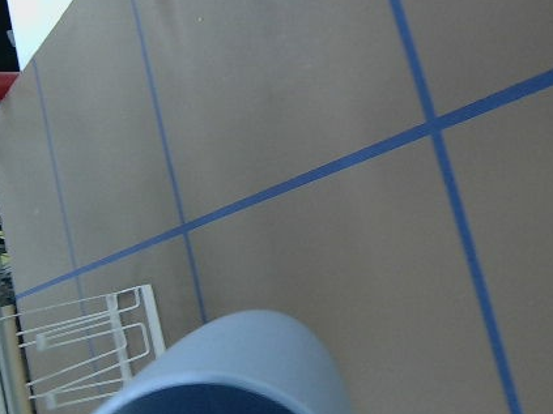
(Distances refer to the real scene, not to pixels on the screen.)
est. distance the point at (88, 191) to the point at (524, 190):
751 millimeters
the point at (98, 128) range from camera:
922 millimeters
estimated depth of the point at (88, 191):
982 millimeters
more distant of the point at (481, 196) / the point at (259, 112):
the point at (259, 112)
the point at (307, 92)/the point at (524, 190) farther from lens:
the point at (307, 92)
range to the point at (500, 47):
394 millimeters
